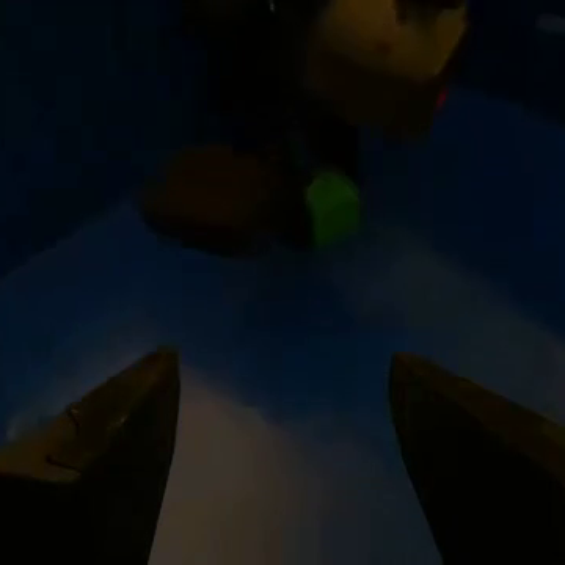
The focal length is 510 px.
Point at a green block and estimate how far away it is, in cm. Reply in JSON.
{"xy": [331, 193], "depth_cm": 28.9}
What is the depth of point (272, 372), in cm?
26.6
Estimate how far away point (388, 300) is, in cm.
28.0
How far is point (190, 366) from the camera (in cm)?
27.8
